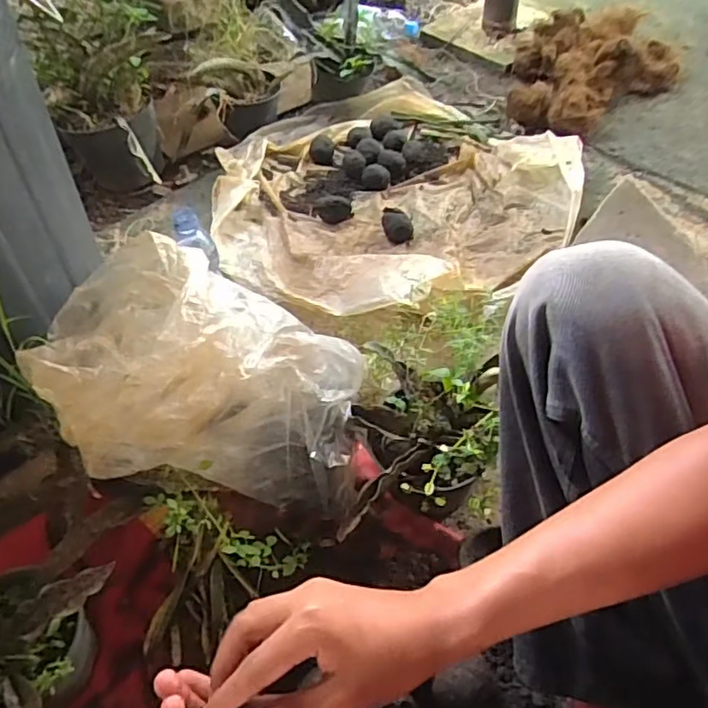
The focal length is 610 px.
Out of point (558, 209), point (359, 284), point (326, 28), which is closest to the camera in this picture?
point (359, 284)

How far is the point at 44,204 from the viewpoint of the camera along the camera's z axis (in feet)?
2.217

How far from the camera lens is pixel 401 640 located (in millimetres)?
337

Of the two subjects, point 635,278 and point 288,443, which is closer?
point 635,278

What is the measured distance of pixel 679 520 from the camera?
350 millimetres

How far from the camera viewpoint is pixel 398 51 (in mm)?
1499

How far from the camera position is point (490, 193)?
1166 millimetres

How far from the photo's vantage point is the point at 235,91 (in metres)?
1.241

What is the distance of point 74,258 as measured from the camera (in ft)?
2.443

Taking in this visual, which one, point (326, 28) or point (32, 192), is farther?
point (326, 28)

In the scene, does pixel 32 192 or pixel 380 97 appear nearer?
pixel 32 192

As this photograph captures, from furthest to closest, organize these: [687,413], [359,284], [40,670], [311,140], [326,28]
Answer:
[326,28]
[311,140]
[359,284]
[40,670]
[687,413]

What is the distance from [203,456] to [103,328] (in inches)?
7.65

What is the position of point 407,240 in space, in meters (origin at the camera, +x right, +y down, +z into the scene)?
(0.097, -0.204, 1.088)

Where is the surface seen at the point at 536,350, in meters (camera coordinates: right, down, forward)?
(0.133, -0.003, 0.442)

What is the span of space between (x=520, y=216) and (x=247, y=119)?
0.608m

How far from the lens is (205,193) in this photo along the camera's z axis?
1.193 metres

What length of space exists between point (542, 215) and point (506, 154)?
7.57 inches

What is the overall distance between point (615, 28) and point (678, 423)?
4.309 ft

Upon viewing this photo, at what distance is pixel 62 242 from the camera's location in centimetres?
72.1

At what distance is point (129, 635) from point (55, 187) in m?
0.513

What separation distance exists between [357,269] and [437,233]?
0.229 metres

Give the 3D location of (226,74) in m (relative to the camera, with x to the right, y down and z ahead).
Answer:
(-0.259, -0.566, 1.232)
